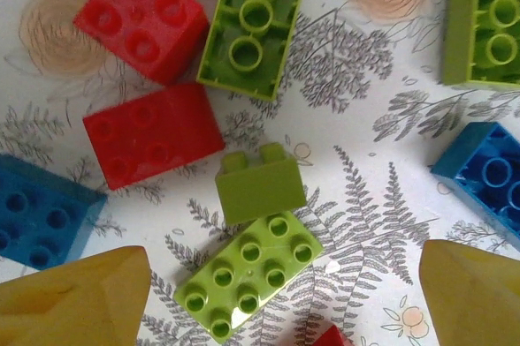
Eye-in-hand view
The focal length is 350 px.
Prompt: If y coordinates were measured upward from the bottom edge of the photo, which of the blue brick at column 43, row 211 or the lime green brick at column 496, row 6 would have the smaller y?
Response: the blue brick

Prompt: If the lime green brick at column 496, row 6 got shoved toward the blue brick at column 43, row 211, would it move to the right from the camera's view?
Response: no

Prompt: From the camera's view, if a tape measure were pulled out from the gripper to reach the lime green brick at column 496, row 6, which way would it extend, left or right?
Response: right

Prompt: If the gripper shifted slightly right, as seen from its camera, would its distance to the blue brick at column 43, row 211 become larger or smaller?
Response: larger

